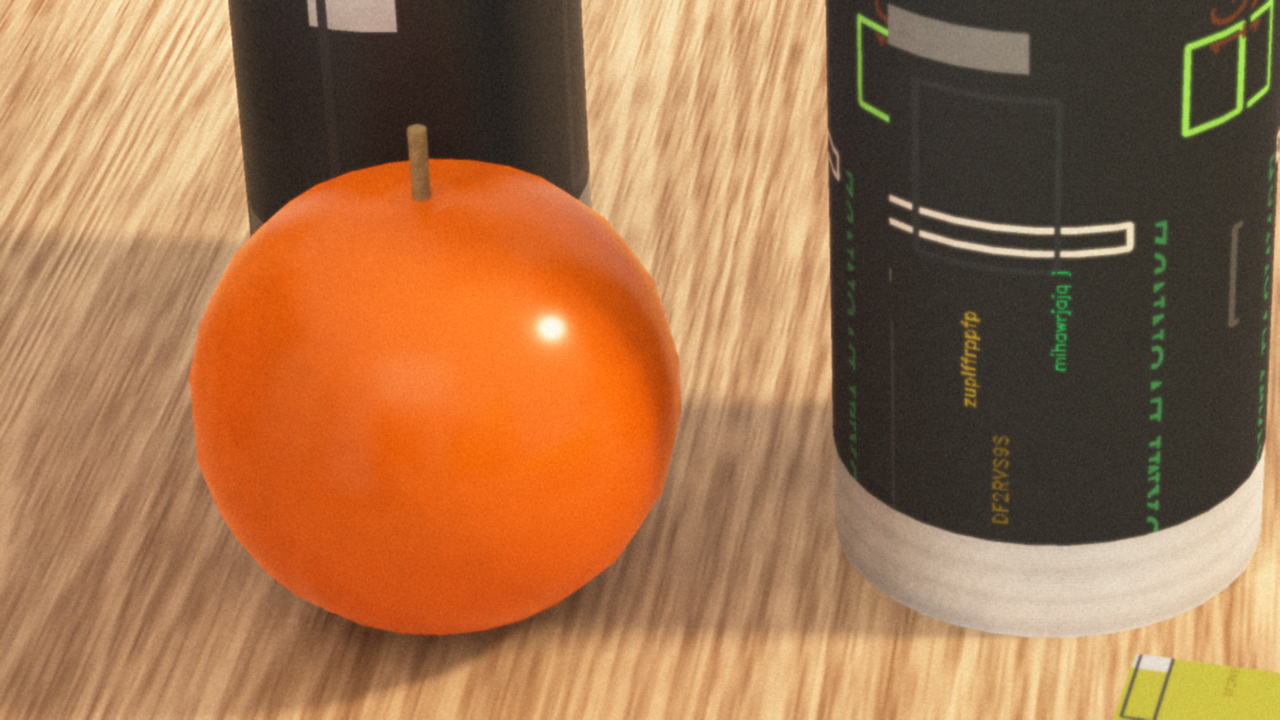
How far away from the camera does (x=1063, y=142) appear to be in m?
0.540

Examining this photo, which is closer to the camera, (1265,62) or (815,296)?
(1265,62)

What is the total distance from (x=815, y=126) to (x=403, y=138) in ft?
0.387

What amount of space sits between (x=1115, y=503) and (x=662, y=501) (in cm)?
7.4

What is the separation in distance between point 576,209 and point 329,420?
0.047 m

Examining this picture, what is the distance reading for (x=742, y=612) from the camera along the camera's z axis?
1.925ft

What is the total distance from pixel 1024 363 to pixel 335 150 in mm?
113

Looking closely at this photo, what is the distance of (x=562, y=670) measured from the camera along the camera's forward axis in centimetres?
57.6

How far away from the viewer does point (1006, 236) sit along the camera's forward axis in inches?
21.57

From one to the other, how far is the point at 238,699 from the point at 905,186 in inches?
4.47

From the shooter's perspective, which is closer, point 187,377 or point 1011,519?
point 1011,519

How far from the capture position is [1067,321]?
0.553m

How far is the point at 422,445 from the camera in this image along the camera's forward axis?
54.7 cm

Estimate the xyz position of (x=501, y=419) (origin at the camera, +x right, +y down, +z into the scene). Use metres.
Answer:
(-0.018, 0.008, 0.549)

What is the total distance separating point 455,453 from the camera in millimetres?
548

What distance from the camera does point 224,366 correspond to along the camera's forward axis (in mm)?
561

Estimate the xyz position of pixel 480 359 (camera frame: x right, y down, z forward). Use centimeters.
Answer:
(-2.1, 0.0, 54.8)

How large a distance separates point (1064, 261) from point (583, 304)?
0.063 m

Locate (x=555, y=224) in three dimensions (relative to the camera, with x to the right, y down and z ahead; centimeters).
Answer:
(-1.1, -1.8, 56.5)

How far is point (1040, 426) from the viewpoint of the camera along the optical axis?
561 mm

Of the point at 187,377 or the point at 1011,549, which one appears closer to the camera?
the point at 1011,549
